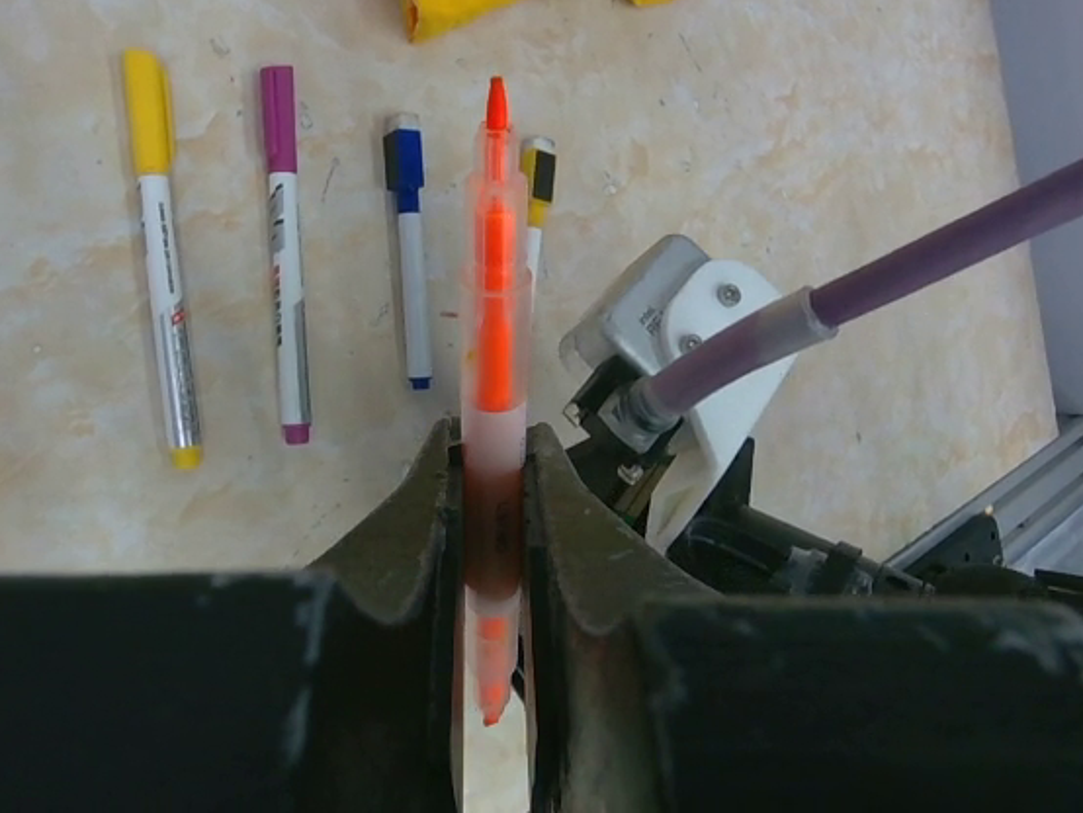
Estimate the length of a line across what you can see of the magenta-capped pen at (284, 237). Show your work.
True span ≈ 13.8 cm
Edges: (276, 65), (294, 443)
Span in the image = √((294 − 276)² + (443 − 65)²) = 378 px
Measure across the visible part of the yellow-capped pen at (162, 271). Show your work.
True span ≈ 14.0 cm
Edges: (142, 52), (180, 468)
Span in the image = √((180 − 142)² + (468 − 52)²) = 418 px
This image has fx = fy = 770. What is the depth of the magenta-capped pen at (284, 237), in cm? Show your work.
Distance from the camera = focal length × true span ÷ span in the image = 770 × 13.8 ÷ 378 = 28.1 cm
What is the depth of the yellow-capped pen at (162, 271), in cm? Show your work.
Distance from the camera = focal length × true span ÷ span in the image = 770 × 14.0 ÷ 418 = 25.8 cm
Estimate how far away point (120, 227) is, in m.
0.256
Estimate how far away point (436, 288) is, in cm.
32.2
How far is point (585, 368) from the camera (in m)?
0.180
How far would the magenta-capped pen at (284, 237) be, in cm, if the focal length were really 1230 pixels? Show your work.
Distance from the camera = focal length × true span ÷ span in the image = 1230 × 13.8 ÷ 378 = 44.9 cm
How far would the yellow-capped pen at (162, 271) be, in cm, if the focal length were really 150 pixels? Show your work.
Distance from the camera = focal length × true span ÷ span in the image = 150 × 14.0 ÷ 418 = 5.0 cm
